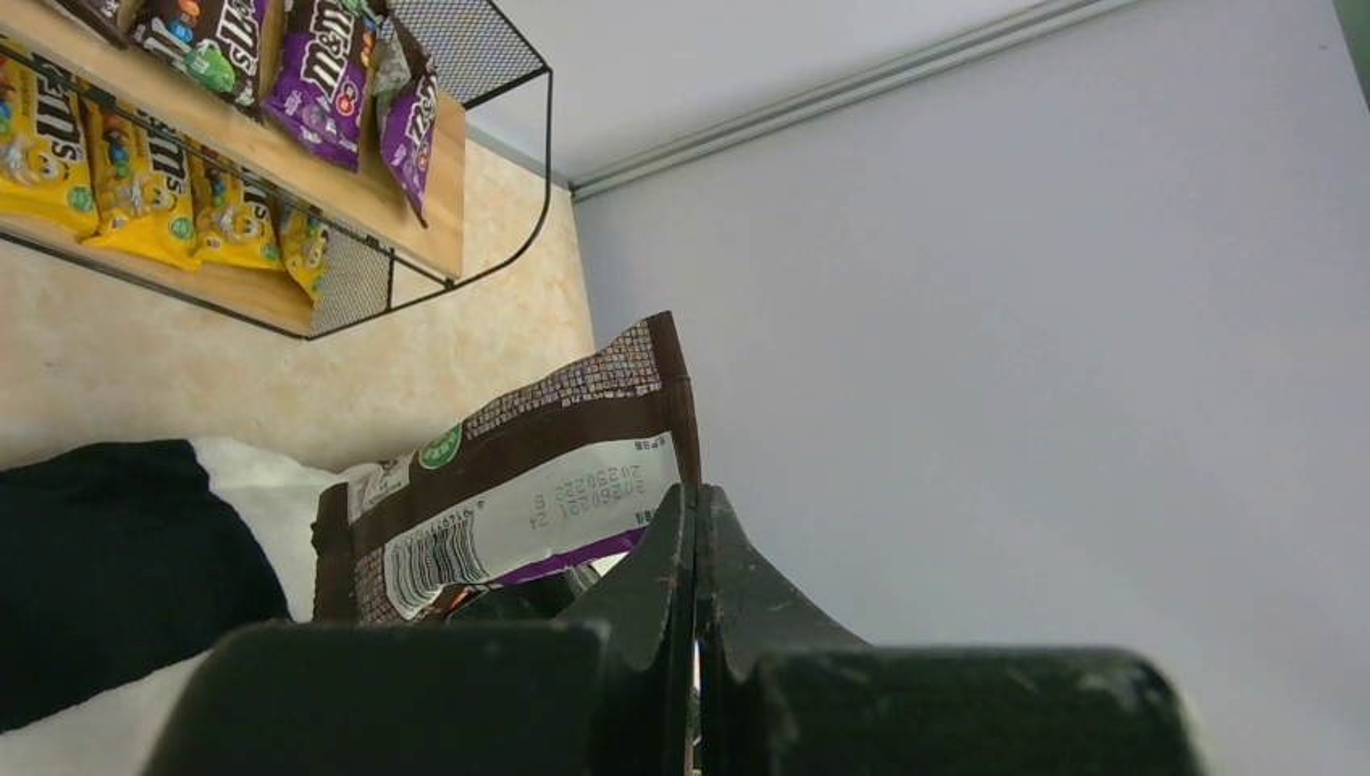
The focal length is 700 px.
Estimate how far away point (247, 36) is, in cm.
35.8
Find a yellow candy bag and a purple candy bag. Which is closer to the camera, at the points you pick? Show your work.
Yellow candy bag: at (139, 165), depth ≈ 43.4 cm
Purple candy bag: at (315, 101), depth ≈ 38.8 cm
Depths: 38.8 < 43.4
Answer: purple candy bag
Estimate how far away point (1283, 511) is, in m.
0.755
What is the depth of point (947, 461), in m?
0.885
